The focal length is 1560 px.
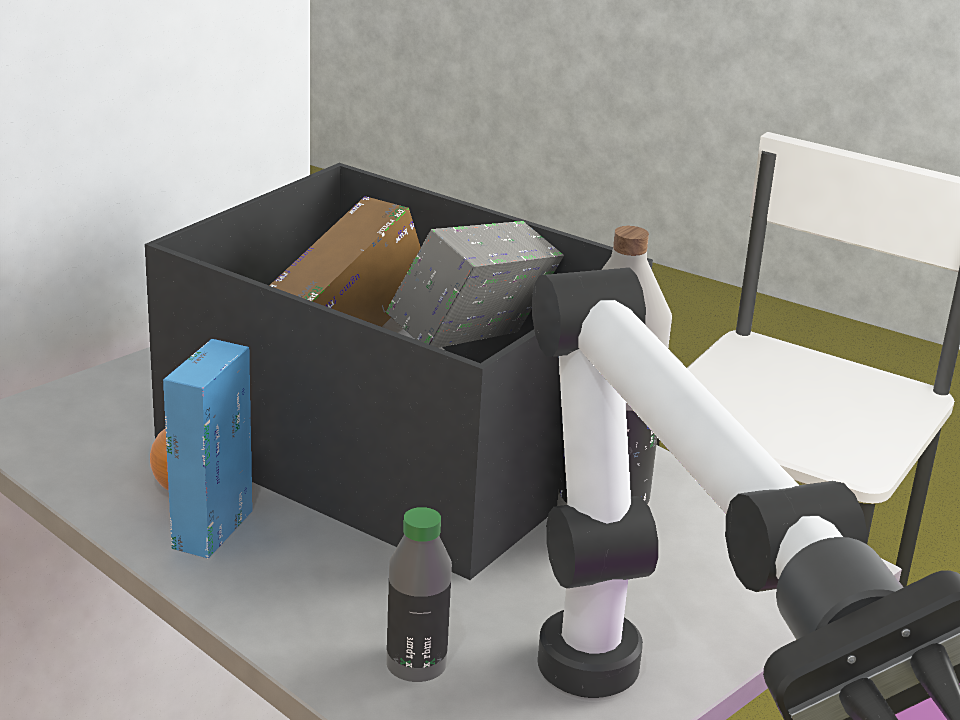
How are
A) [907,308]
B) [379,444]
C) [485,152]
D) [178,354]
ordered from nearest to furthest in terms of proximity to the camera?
[379,444], [178,354], [907,308], [485,152]

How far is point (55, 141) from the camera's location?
5.506 feet

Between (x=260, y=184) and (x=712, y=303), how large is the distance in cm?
237.9

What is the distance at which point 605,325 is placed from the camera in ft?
3.92

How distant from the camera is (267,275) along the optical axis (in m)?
1.68

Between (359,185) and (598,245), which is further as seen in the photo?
(359,185)

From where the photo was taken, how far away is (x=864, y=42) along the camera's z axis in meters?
3.78

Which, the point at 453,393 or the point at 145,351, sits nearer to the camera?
the point at 453,393

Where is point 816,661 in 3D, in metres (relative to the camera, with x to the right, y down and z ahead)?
(0.191, 0.171, 0.883)

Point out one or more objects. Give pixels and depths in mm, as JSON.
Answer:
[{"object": "bottle", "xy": [419, 599], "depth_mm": 1257}]

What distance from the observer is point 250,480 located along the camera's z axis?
4.882 ft

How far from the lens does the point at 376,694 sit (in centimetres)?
128.0

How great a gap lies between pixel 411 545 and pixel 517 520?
0.24 m

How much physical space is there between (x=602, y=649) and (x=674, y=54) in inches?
117.78

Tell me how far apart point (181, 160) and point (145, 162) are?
50 millimetres

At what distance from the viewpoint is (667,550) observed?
1486mm

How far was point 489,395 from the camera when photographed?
134.9cm

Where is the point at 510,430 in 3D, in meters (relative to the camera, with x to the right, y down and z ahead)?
(0.027, 0.064, 1.403)
